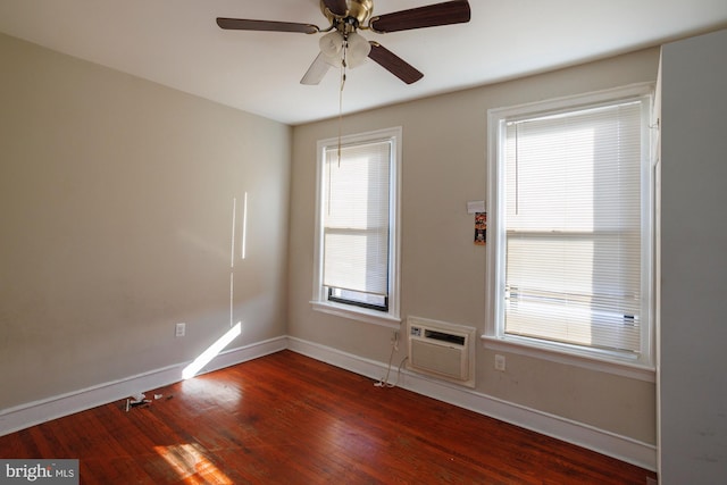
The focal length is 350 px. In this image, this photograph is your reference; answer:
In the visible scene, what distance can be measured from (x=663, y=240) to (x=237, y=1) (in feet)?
8.04

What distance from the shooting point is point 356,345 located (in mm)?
3566

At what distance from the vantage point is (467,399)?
9.27ft

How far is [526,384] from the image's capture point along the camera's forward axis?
102 inches

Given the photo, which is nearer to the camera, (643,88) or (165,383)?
(643,88)

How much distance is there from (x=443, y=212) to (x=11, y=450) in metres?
3.35

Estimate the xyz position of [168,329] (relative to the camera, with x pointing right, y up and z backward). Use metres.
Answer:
(-1.77, -0.79, -3.14)

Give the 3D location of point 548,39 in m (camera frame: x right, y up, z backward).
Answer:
(1.13, 1.25, -2.13)

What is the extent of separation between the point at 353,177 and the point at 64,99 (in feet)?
7.88

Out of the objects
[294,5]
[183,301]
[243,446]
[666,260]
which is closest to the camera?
[666,260]

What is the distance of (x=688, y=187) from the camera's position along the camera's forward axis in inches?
60.3

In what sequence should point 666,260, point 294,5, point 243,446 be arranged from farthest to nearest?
1. point 243,446
2. point 294,5
3. point 666,260

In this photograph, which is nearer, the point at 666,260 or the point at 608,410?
the point at 666,260

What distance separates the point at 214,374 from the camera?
3398 millimetres

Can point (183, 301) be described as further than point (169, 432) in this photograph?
Yes

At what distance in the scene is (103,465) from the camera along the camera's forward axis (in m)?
2.04

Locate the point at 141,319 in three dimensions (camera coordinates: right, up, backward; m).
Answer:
(-1.90, -0.66, -2.96)

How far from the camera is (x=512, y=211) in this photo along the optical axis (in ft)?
8.91

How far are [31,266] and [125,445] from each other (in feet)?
4.57

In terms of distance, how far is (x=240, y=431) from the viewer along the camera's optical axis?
243cm

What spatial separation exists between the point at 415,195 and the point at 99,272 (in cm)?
266

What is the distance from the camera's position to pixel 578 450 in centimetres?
229

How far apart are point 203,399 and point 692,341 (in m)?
3.21
